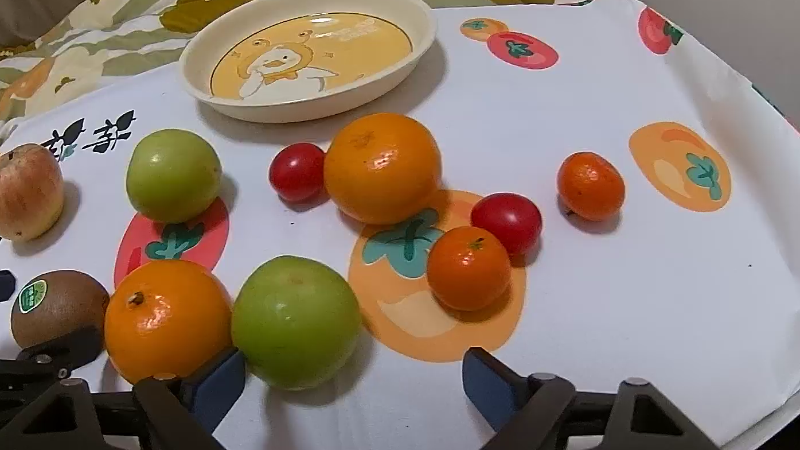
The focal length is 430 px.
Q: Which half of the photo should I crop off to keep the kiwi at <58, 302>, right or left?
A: right
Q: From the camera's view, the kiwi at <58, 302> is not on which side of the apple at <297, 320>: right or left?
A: right
